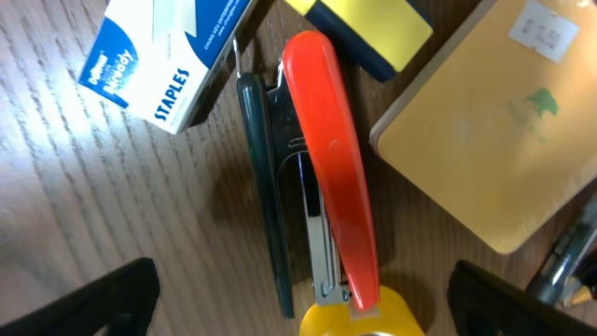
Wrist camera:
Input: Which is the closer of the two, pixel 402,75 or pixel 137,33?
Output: pixel 137,33
